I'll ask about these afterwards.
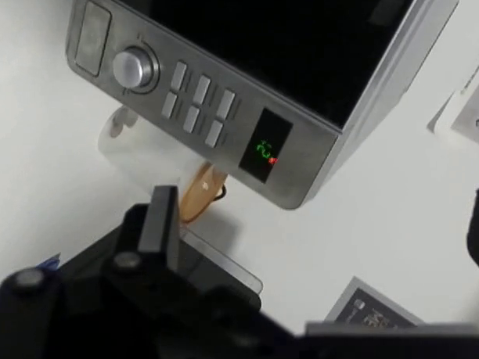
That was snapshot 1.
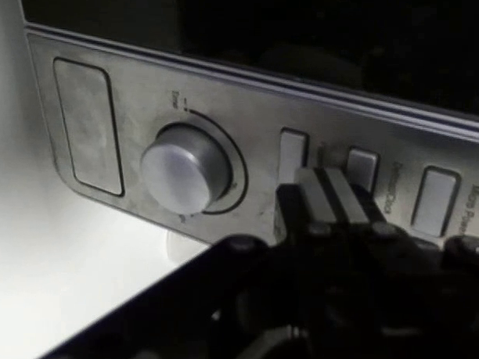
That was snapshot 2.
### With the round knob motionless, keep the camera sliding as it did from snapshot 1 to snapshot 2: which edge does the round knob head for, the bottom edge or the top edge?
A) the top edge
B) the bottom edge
B

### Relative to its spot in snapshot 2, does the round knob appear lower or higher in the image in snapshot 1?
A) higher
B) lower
A

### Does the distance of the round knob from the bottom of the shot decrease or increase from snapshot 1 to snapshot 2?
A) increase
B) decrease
B

